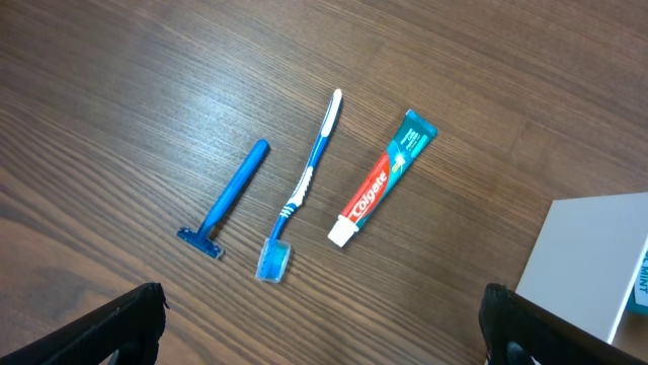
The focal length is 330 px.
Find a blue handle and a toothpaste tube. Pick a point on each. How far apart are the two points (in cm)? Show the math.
Blue handle: at (253, 160), depth ≈ 29.5 cm
Toothpaste tube: at (415, 135), depth ≈ 30.8 cm
Offset across the image ≈ 15.1 cm
Depth offset = 30.8 - 29.5 = 1.3 cm
Total distance = √(offset across the image² + depth offset²) = √(15.1² + 1.3²) = 15.2 cm
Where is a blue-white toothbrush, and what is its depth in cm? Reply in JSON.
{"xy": [275, 252], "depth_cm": 28.6}
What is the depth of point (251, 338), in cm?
28.7
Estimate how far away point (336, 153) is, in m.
0.312
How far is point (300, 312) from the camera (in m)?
0.292
